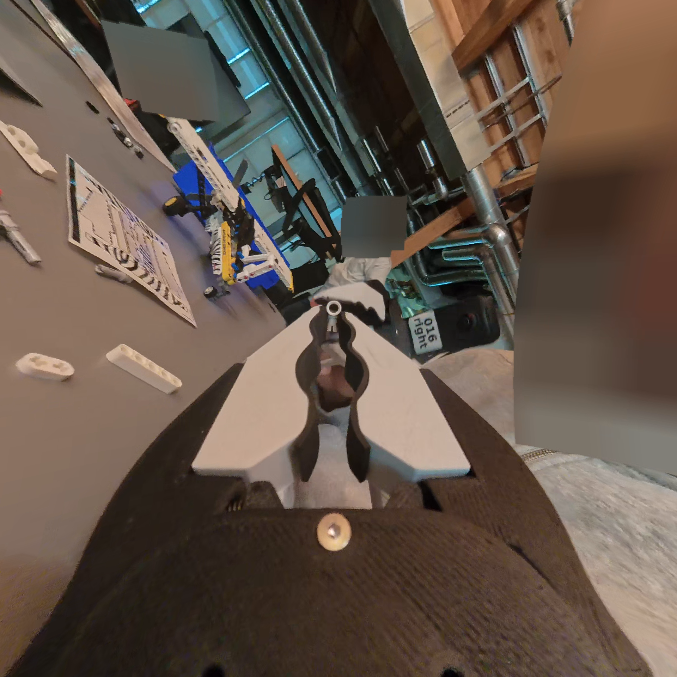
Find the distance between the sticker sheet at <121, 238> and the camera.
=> About 22.2 cm
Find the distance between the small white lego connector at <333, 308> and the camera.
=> About 13.7 cm
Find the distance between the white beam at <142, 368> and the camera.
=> About 15.0 cm
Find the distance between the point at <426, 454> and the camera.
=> About 6.8 cm
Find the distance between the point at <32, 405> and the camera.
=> About 9.8 cm
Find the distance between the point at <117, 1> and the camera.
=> About 249.6 cm
